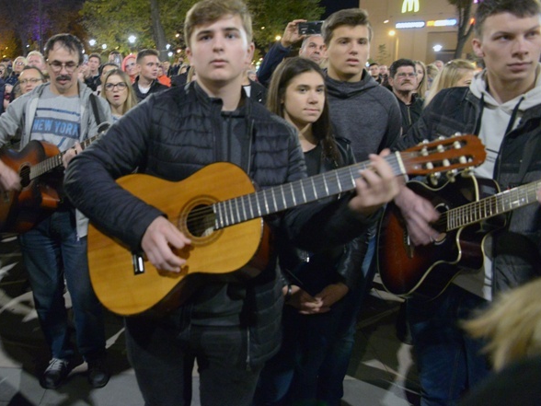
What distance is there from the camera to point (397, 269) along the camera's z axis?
8.64 feet

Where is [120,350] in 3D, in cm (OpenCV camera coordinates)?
(-124, 121, 417)

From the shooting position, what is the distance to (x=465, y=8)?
2814cm

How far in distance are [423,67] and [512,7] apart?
213 inches

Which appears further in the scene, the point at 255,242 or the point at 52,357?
the point at 52,357

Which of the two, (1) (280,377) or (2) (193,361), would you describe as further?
(1) (280,377)

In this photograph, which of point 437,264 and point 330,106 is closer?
point 437,264

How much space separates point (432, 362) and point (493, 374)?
1994 mm

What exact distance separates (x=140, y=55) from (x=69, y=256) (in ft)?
14.1

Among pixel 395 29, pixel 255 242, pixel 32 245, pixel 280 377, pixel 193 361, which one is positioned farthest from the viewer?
pixel 395 29

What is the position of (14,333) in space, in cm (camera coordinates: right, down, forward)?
(-220, 112, 434)

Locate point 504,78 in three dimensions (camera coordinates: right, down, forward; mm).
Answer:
(1049, -556, 2308)

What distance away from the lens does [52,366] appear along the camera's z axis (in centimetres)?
362

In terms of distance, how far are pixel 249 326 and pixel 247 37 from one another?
1142 millimetres

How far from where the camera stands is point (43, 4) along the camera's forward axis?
46593 millimetres

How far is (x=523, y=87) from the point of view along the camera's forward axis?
2310mm

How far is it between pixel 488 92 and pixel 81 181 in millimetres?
1884

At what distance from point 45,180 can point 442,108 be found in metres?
2.63

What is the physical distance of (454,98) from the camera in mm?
2566

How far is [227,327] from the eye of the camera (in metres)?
1.92

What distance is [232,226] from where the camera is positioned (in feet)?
6.06

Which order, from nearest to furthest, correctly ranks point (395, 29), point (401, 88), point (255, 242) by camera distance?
point (255, 242) < point (401, 88) < point (395, 29)

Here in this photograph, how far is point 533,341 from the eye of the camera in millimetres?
894
